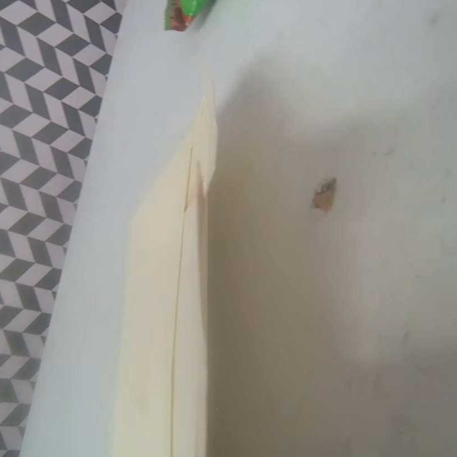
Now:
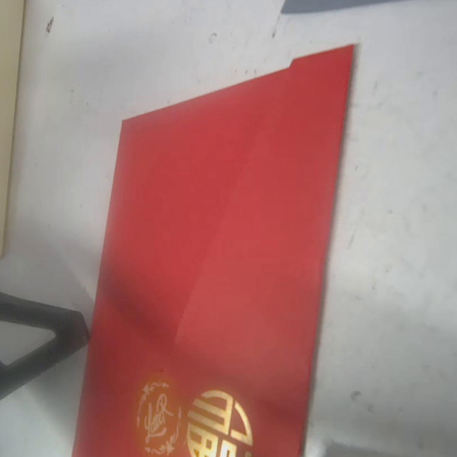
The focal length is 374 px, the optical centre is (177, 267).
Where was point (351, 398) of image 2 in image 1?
out of view
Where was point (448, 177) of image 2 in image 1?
out of view
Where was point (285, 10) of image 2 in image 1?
out of view
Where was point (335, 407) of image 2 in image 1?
out of view
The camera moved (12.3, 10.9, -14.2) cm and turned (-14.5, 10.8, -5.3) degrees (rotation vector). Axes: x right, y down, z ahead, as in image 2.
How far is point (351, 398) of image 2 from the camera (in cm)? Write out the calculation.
In image 1: out of view, so can't triangulate
Estimated depth: about 9.1 cm
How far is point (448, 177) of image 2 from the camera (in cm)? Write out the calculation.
In image 1: out of view, so can't triangulate
Estimated depth: about 8.3 cm
